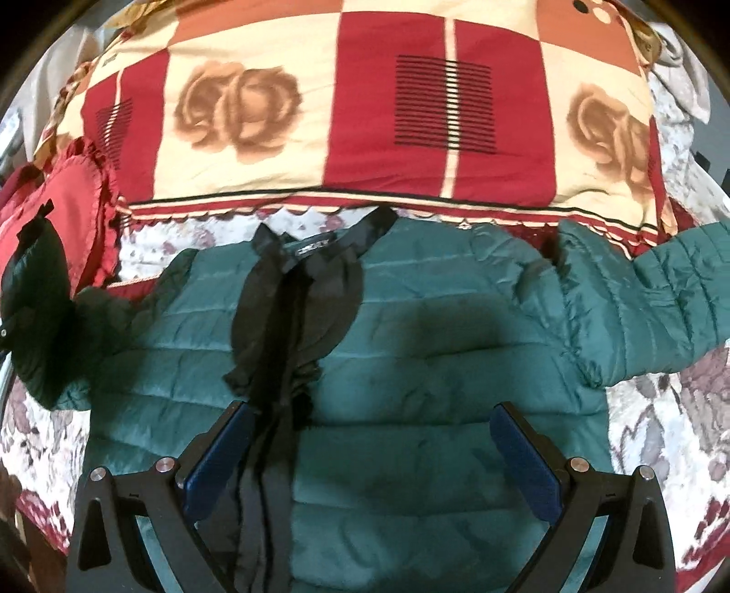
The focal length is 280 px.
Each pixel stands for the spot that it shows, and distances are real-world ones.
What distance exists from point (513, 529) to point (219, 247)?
39.8 cm

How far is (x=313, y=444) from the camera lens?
0.487ft

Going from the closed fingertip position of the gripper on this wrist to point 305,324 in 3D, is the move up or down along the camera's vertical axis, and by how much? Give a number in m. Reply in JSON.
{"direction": "up", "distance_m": 0.034}

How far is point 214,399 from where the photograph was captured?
0.17 m

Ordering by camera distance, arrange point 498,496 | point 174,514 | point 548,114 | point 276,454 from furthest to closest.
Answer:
1. point 548,114
2. point 276,454
3. point 498,496
4. point 174,514

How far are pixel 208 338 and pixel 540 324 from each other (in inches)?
10.20

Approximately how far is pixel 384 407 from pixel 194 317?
200 mm

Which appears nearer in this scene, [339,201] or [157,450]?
[157,450]

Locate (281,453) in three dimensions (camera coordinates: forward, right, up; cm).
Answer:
(14.4, -4.9, -7.6)

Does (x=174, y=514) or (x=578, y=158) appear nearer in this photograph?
(x=174, y=514)

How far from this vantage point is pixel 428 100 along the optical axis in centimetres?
24.4

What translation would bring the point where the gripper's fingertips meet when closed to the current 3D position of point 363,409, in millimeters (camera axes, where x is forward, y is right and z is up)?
(30, -3, -16)

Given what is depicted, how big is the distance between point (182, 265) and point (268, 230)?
0.393 feet

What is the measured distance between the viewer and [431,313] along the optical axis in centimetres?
20.1

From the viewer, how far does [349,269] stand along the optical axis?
0.826 ft

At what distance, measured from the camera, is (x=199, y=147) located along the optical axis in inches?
10.75

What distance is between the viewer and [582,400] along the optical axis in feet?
0.43

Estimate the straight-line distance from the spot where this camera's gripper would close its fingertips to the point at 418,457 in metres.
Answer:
0.04

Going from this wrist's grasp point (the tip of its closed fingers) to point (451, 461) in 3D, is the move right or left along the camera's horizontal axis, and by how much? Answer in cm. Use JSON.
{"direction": "right", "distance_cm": 4.3}

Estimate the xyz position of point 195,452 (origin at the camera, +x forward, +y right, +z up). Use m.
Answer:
(0.069, -0.053, -0.041)

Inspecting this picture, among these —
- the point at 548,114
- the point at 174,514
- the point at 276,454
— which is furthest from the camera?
the point at 548,114

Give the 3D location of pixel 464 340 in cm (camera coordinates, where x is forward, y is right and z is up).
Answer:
(17.8, 6.4, -1.3)

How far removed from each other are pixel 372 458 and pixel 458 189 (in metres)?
0.29

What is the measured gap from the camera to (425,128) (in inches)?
10.08

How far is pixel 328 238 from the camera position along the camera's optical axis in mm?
288

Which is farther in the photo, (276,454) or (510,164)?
(510,164)

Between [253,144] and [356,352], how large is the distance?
0.926ft
